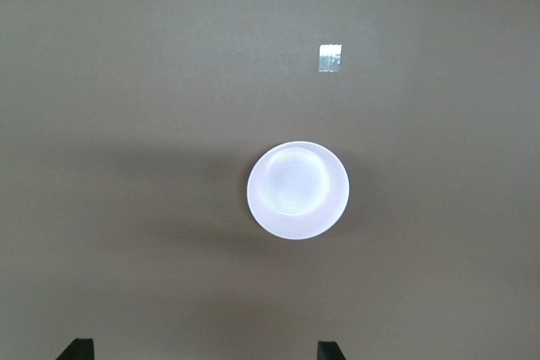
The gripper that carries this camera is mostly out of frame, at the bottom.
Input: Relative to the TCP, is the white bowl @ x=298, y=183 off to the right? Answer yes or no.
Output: yes
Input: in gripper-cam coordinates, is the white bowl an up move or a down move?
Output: up
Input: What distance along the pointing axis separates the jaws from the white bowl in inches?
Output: 12.8
